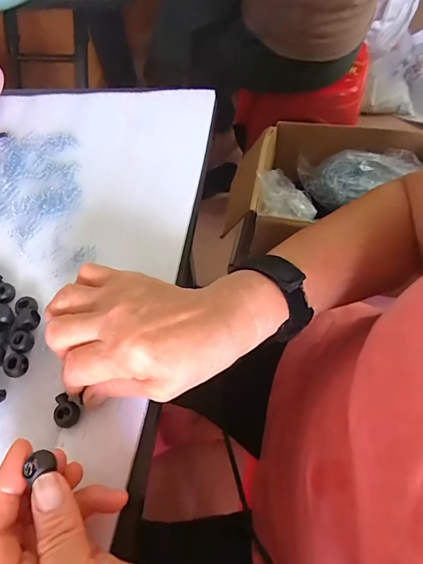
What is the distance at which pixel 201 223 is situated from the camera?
4.339 ft

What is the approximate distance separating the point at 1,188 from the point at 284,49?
0.712 m

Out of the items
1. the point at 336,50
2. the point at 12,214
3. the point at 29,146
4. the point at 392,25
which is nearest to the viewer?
the point at 12,214

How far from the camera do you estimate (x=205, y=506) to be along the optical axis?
863mm

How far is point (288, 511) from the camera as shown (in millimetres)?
328

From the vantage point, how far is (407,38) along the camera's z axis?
150.9 centimetres

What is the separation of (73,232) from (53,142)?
0.135m

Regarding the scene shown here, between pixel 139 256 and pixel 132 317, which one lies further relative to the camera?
pixel 139 256

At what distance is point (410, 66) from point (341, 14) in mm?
1029

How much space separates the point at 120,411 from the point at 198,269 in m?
1.123

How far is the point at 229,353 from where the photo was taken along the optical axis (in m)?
0.263

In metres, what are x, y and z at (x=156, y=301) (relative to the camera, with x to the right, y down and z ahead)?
(-0.036, 0.012, 0.253)

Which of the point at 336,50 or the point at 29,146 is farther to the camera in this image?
the point at 336,50

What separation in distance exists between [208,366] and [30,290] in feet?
0.579

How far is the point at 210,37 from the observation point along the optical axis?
1.005m

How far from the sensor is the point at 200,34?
1005mm

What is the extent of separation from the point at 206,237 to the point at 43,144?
3.116 feet

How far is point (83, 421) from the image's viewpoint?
0.913 feet

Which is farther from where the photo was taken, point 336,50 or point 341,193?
point 336,50

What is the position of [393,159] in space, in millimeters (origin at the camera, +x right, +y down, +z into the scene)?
(287, -197, 652)

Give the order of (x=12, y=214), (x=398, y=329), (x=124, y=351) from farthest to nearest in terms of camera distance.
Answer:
(x=12, y=214)
(x=398, y=329)
(x=124, y=351)

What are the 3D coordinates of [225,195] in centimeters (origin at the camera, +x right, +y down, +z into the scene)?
(4.1, -29.5, 133.7)

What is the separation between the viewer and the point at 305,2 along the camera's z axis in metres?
0.752
